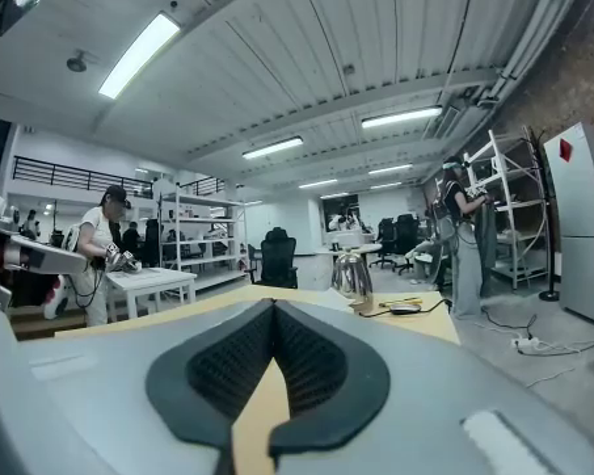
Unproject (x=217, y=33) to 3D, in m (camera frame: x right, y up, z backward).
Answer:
(-0.681, 1.771, -1.098)

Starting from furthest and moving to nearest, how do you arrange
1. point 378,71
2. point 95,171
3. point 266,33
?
1. point 95,171
2. point 378,71
3. point 266,33

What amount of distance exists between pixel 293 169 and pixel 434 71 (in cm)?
347.2

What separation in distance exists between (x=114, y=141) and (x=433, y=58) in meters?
4.664

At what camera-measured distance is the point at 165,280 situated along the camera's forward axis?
1292 mm

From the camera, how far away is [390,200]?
4770 mm

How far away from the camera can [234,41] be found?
1.229m

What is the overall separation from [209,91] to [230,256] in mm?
3197

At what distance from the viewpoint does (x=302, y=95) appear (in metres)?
2.187

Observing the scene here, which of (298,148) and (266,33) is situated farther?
(298,148)

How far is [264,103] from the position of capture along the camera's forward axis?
2258 mm

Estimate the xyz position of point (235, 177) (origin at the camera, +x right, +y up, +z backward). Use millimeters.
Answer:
(-1592, 1524, -4784)

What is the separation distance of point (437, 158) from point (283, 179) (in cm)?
405.3

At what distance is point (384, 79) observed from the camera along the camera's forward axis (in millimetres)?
1942

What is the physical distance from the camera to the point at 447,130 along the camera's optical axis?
9.446ft

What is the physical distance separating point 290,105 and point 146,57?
193.3 cm

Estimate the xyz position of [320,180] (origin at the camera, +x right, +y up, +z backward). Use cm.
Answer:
(62.8, 146.6, -497.7)

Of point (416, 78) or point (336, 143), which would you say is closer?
point (416, 78)

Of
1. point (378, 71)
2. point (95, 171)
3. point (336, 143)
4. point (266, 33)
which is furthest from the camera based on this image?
point (95, 171)

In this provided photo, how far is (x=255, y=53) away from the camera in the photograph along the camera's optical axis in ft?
4.646

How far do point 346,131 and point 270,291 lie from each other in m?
3.367

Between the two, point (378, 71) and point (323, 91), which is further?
point (323, 91)

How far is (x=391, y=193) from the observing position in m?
4.747
